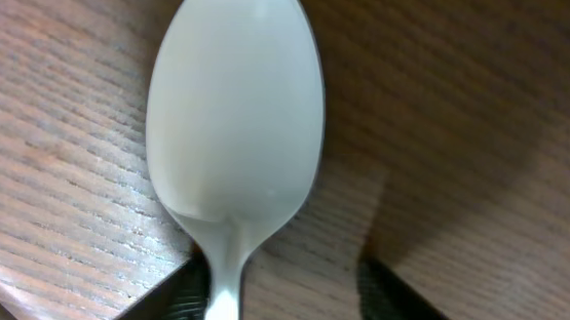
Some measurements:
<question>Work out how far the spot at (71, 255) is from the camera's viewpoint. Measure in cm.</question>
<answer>9.1 centimetres</answer>
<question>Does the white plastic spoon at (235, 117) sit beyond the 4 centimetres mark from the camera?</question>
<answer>yes</answer>
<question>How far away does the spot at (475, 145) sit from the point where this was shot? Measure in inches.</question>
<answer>3.0 inches</answer>
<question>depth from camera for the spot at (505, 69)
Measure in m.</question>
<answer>0.069 metres</answer>
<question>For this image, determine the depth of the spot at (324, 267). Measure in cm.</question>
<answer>9.5 centimetres</answer>
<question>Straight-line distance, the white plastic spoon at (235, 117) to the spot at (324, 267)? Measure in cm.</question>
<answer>5.2 centimetres</answer>
